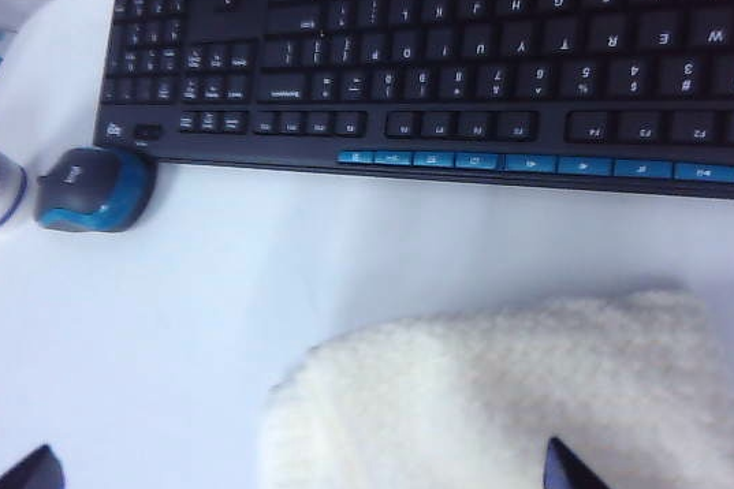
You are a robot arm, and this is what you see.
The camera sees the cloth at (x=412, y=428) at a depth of 218 millimetres.
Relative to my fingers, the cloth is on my right.
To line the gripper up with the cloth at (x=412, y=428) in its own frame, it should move 24 millimetres right and 98 millimetres down.
